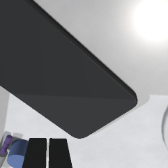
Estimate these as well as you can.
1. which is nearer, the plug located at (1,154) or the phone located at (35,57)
phone
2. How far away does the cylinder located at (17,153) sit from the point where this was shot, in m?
0.238
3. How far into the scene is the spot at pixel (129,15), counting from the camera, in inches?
6.8
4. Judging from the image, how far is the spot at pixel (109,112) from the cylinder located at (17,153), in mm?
103
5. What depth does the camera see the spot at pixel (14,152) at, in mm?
239
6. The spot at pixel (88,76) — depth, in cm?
19.3
